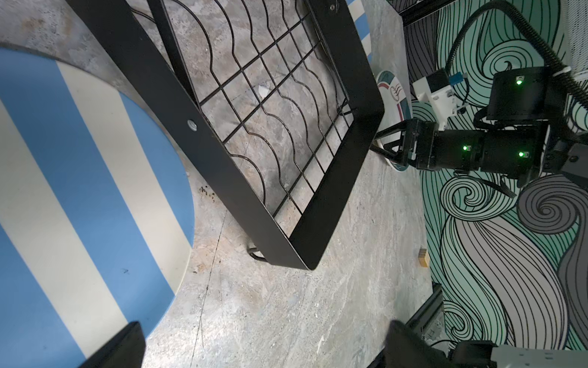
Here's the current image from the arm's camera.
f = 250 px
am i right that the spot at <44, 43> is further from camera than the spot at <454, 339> No
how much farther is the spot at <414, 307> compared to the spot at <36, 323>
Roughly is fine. Approximately 0.47m
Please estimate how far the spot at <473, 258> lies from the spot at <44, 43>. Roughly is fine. Approximately 0.89m
